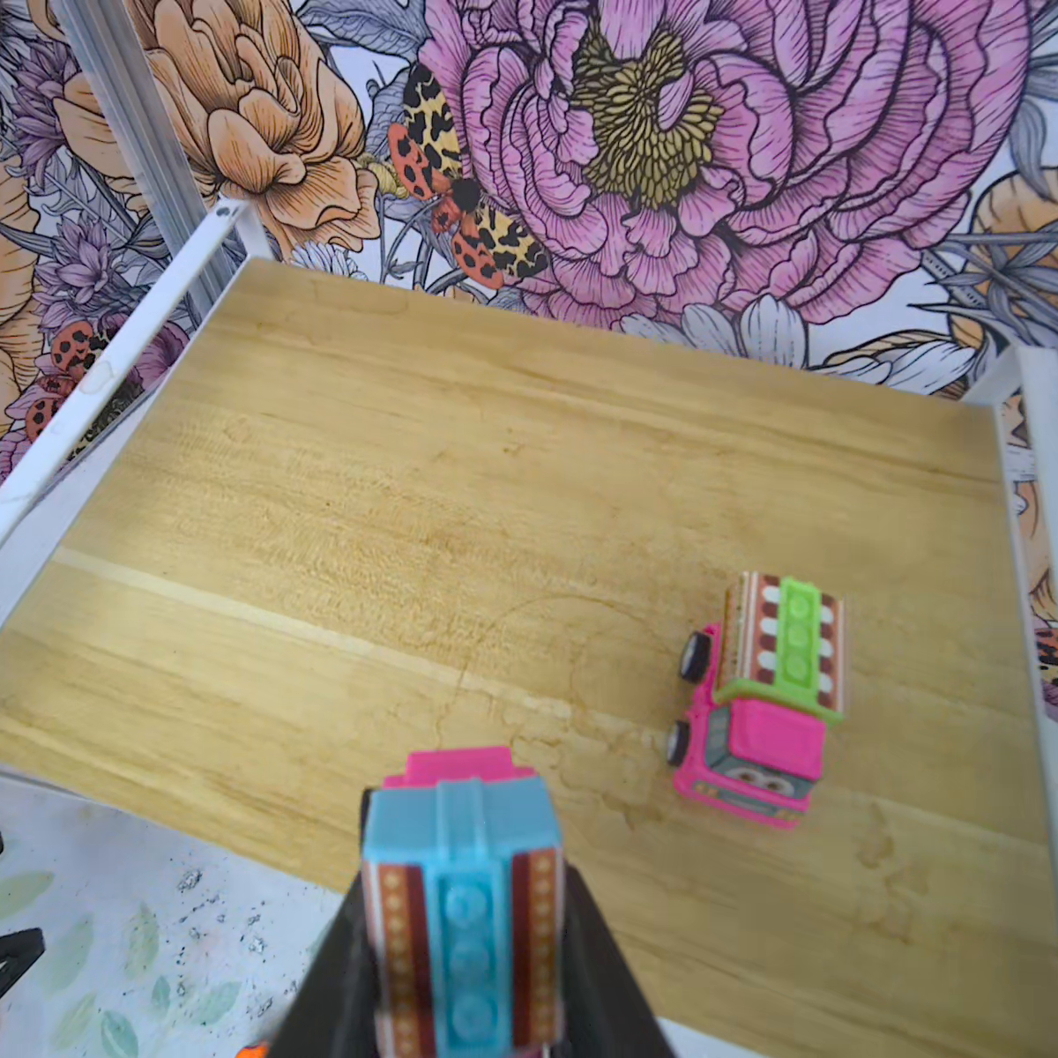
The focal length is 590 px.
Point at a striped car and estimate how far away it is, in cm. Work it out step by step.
Pixel: (458, 880)
Opposite edges: (363, 902), (564, 902)
Span in pixels = 564 − 363 = 201 px
Real span ≈ 2.4 cm
Distance from the camera = focal length × real span ÷ span in pixels = 590 × 2.4 ÷ 201 = 7.0 cm
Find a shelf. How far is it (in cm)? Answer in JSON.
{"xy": [370, 477], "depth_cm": 20.1}
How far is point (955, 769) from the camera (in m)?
0.15
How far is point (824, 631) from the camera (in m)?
0.14
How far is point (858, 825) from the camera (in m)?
0.15
